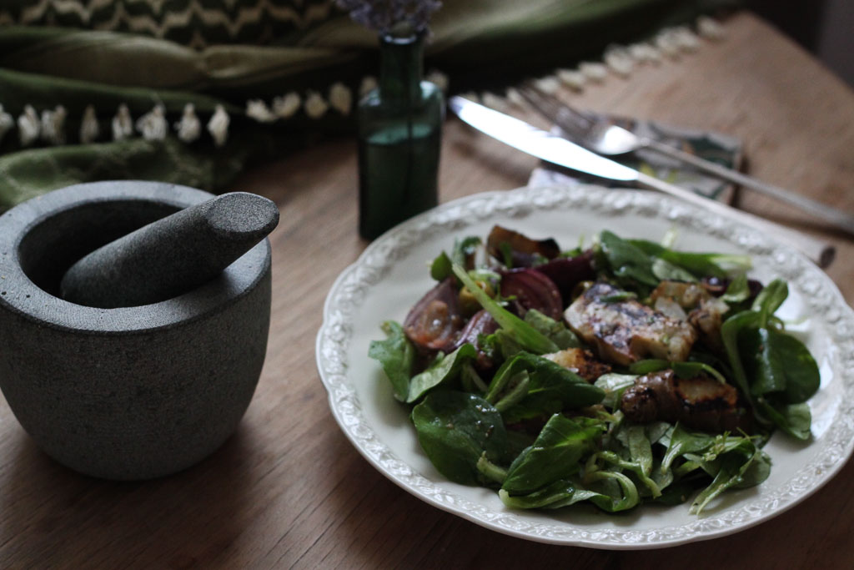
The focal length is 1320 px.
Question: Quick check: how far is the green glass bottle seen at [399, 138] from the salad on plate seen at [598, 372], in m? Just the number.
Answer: 0.183

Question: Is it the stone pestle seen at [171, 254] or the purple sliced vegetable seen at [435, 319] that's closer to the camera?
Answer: stone pestle

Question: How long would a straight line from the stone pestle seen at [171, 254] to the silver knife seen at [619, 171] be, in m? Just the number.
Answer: 0.306

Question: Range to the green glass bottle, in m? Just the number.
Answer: 0.682

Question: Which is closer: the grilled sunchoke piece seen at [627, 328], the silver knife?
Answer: grilled sunchoke piece

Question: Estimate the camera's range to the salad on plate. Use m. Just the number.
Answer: 0.568

